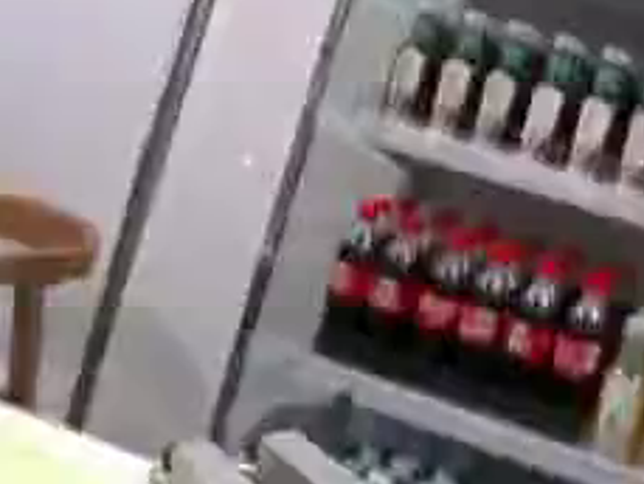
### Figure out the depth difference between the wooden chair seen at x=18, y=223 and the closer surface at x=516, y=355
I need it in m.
approx. 0.63 meters

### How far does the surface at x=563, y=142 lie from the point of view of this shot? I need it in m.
approx. 1.31 meters

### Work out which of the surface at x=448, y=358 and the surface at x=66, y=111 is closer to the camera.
the surface at x=448, y=358

